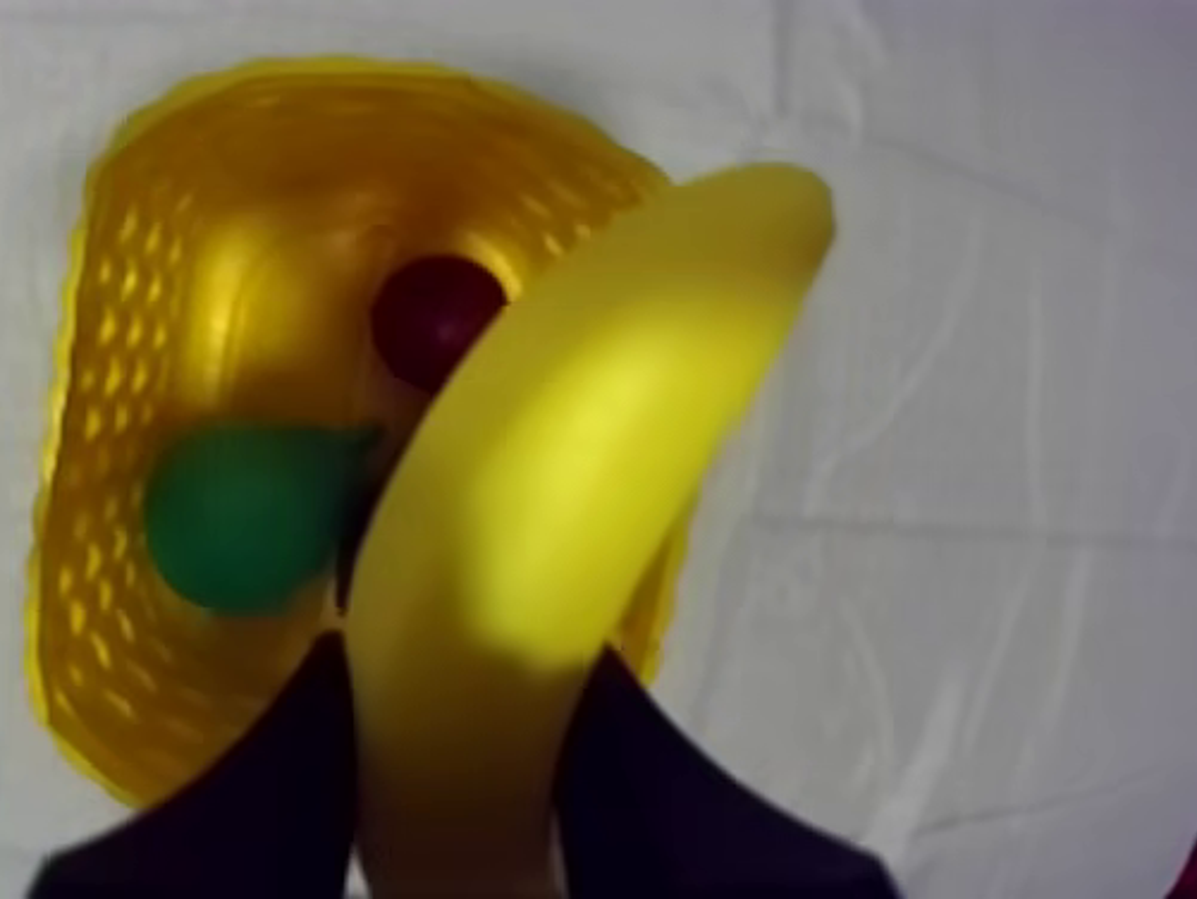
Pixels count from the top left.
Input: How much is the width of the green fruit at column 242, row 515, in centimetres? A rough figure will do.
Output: 6 centimetres
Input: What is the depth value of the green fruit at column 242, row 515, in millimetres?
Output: 269 millimetres
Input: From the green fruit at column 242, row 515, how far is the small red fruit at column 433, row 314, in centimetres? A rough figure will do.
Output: 9 centimetres
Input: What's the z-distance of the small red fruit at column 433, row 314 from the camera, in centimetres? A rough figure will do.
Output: 29 centimetres
